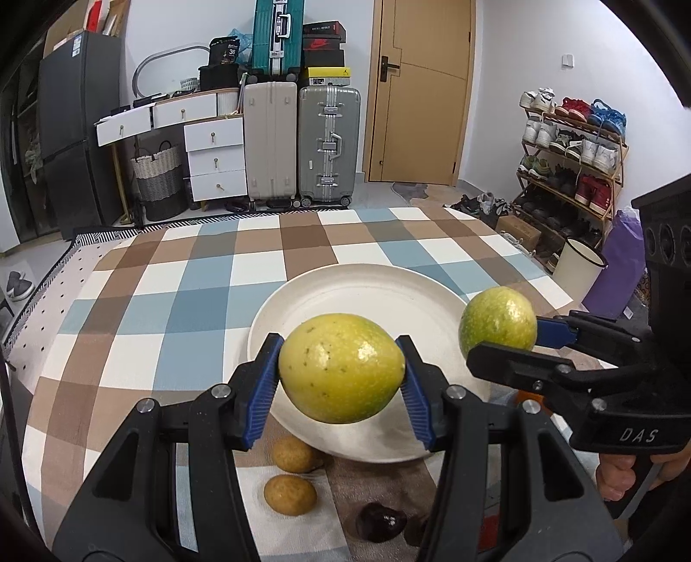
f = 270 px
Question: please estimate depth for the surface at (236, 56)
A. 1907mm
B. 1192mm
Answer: B

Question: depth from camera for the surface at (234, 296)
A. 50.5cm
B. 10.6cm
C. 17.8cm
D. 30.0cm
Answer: D

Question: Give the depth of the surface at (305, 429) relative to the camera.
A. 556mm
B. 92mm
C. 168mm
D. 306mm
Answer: C

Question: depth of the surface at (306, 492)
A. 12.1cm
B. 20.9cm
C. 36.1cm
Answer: A

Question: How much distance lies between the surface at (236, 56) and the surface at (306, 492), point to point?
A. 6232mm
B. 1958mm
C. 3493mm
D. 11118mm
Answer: B

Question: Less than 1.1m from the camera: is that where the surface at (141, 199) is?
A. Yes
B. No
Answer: B

